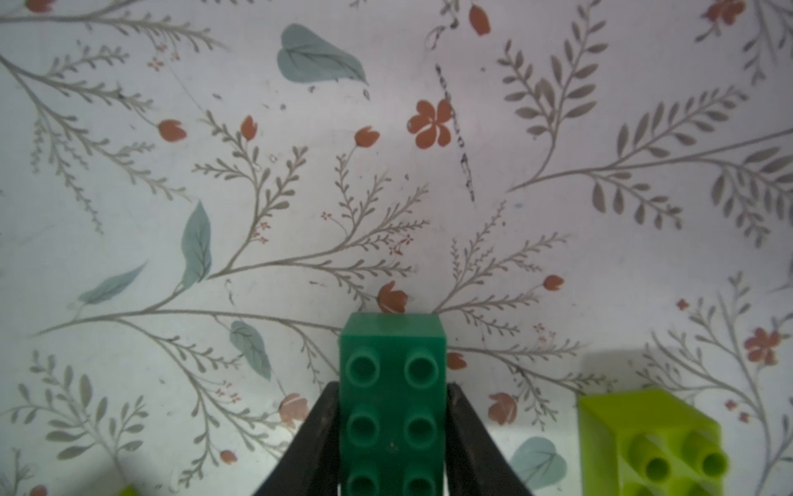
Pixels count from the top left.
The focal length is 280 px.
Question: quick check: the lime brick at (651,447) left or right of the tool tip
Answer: right

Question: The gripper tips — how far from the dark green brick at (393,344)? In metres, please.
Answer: 0.03

